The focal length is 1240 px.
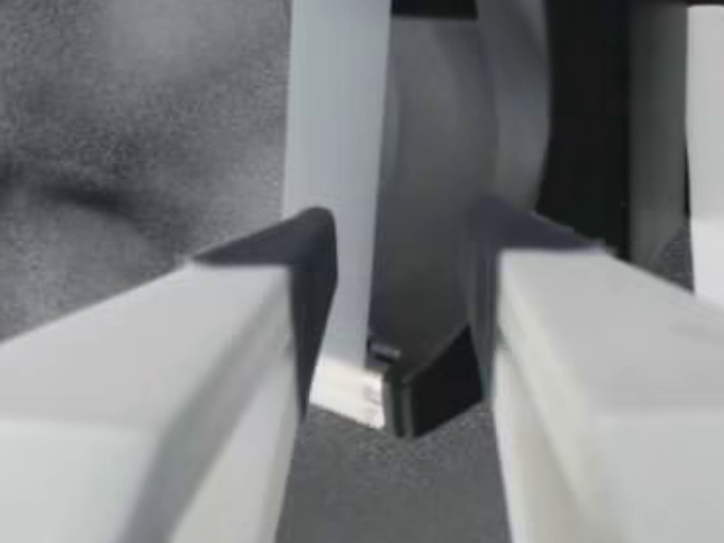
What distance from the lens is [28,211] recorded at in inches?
14.26

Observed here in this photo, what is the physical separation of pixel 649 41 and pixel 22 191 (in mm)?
230

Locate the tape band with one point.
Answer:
(337, 131)

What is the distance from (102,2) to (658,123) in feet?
0.535

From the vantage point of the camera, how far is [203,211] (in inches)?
11.86

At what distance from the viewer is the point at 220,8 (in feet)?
0.883

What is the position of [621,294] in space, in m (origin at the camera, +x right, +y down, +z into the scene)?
(0.018, 0.002, 0.089)

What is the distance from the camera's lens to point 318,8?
0.583 ft

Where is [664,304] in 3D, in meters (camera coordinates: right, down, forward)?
(0.021, 0.002, 0.086)

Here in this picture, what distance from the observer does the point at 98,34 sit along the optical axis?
0.306 meters

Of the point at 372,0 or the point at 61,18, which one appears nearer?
the point at 372,0

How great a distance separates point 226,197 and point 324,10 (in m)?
0.120

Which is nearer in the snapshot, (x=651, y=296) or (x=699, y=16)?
(x=651, y=296)

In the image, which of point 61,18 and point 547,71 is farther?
point 61,18

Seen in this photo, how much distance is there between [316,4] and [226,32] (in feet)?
0.317

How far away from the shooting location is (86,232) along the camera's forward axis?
0.344m

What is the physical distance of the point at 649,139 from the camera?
0.183 meters

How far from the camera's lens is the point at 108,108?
314 mm
